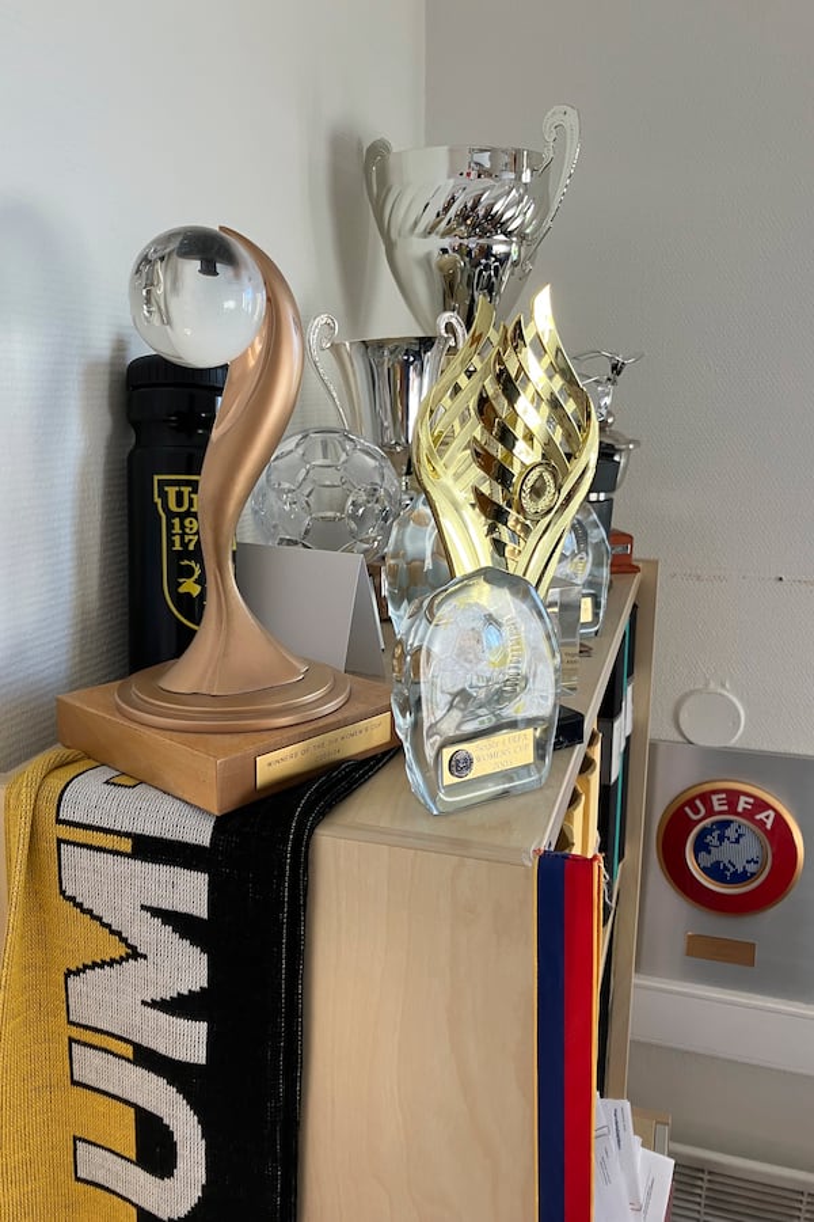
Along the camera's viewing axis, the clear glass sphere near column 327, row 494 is 119 cm out.
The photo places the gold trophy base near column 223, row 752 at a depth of 83 cm.
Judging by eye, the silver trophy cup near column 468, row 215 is 159 cm from the camera.
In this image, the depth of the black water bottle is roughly 99 cm.
